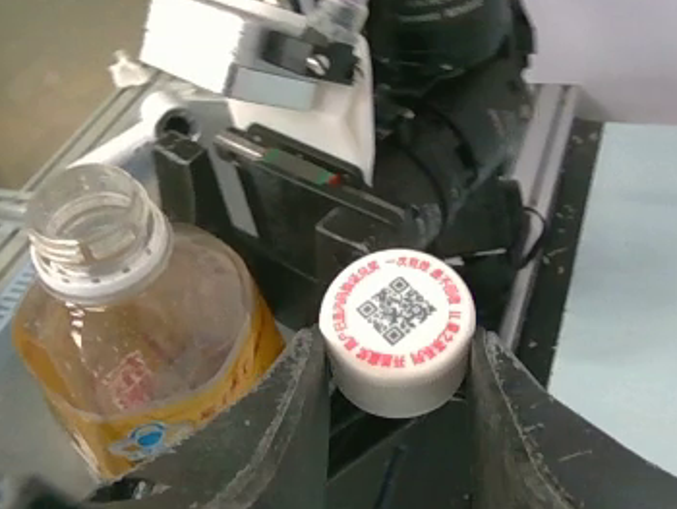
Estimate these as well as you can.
Please report the distance between the fingertips and the white cap at pixel x=403, y=331. Use centimetres. -> approx. 1.3cm
